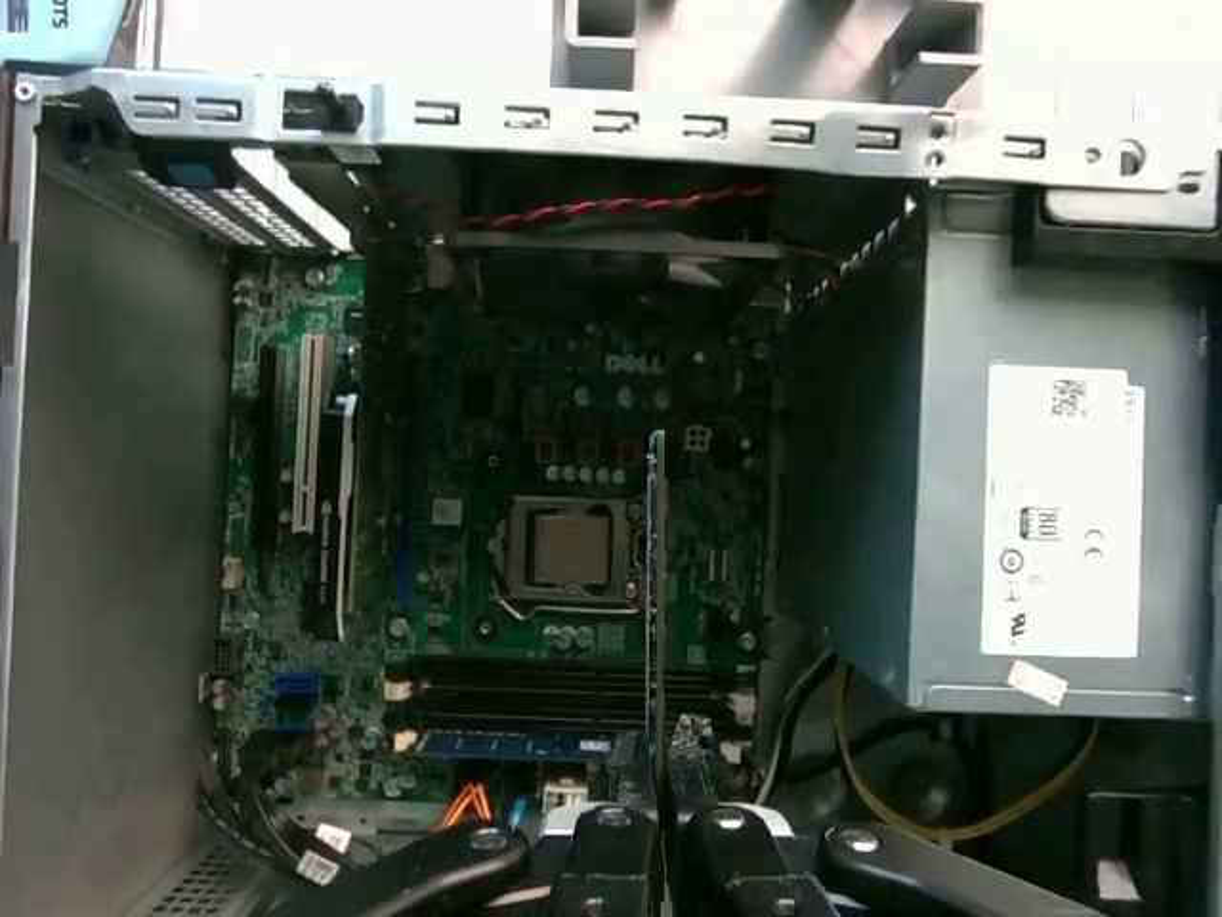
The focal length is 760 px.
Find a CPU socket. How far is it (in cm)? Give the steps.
Pixel: (569, 545)
Edges: (507, 547), (629, 554)
Apparent size = √((629 - 507)² + (554 - 547)²) = 122 px
Physical size ≈ 5.4 cm
Distance from the camera = focal length × physical size / apparent size = 760 × 5.4 / 122 = 33.6 cm
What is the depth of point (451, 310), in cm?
34.3
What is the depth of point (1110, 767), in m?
0.25
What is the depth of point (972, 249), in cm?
20.3
